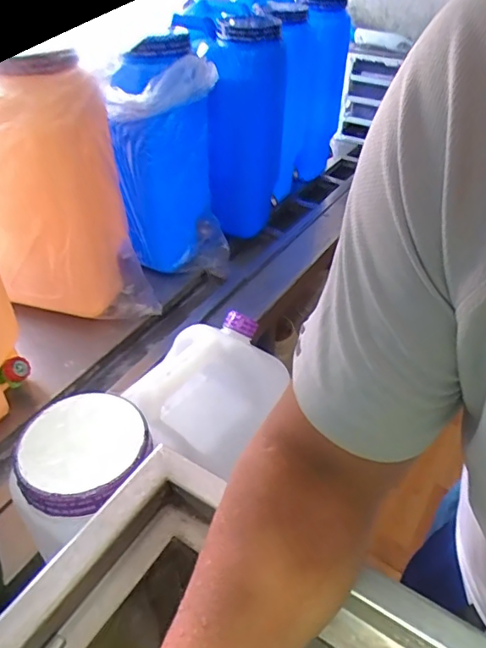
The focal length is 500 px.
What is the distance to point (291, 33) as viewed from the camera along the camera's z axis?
3.308ft

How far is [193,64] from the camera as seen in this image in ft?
2.747

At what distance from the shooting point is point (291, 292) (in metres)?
1.057

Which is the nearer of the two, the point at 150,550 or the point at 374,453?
the point at 374,453

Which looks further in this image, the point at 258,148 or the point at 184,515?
the point at 258,148

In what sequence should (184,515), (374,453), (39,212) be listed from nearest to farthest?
(374,453) < (184,515) < (39,212)

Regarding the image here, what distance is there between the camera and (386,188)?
224 millimetres

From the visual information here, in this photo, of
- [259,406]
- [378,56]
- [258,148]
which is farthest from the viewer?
[378,56]

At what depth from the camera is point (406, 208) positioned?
21.3 cm

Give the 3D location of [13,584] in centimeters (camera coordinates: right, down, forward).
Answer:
(-26.3, 30.0, 58.0)

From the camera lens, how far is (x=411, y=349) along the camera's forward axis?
0.245 meters

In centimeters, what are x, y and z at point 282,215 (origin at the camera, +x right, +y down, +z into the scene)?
(10.4, -28.7, 133.1)

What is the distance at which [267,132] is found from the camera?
104.2 centimetres

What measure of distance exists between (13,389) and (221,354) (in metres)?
0.391

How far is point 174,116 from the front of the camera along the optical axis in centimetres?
80.0

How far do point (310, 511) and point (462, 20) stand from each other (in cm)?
26.6

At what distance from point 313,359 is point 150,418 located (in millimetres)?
274

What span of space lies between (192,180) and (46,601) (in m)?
0.750

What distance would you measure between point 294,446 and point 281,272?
74.8 centimetres

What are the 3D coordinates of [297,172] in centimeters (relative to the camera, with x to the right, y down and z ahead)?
(13.9, -38.6, 128.8)

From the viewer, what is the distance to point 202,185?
964 millimetres

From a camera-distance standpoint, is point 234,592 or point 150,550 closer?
point 234,592

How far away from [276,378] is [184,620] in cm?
32.8
